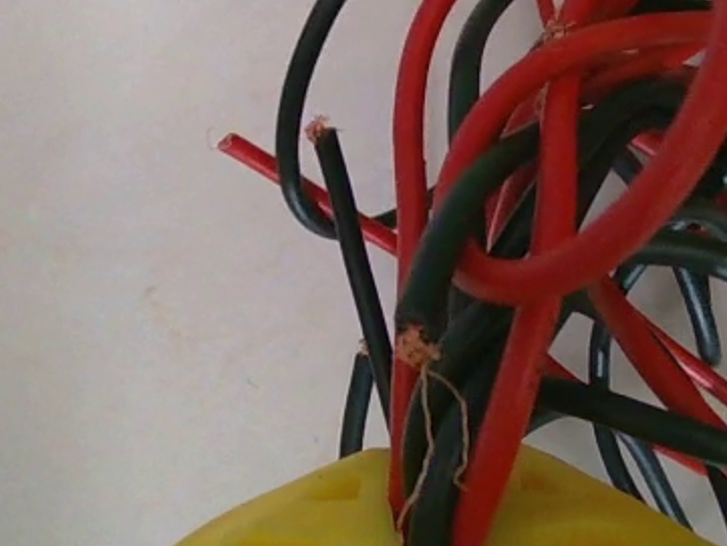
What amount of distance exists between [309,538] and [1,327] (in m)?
0.119

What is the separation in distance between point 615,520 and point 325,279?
0.092m

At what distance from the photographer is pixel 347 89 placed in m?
0.161

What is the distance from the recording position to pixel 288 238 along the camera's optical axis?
16.0cm

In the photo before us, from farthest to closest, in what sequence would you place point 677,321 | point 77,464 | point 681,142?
point 77,464 → point 677,321 → point 681,142

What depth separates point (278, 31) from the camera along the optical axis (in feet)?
0.544

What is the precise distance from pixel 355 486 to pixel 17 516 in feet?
0.356

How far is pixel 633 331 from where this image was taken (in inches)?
3.36

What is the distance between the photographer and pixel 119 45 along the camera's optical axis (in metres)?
0.173

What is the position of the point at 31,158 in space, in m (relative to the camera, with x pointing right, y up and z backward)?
(-0.071, 0.025, -0.175)

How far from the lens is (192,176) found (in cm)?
16.6

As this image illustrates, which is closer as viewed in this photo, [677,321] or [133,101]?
[677,321]

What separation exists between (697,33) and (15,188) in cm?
14.8

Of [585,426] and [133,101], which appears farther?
[133,101]

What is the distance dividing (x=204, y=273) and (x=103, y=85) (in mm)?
48

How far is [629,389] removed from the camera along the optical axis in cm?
14.3

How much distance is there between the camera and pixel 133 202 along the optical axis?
0.552 feet

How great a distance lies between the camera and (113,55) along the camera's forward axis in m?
0.173

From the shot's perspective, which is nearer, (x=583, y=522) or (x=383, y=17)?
(x=583, y=522)

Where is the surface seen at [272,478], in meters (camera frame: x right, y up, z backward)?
(-0.017, -0.039, -0.156)

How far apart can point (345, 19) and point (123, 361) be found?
8.3 cm

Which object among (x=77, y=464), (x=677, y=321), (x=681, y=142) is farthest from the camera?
(x=77, y=464)

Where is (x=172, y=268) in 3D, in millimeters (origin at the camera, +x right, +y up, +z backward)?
(-39, 1, -165)
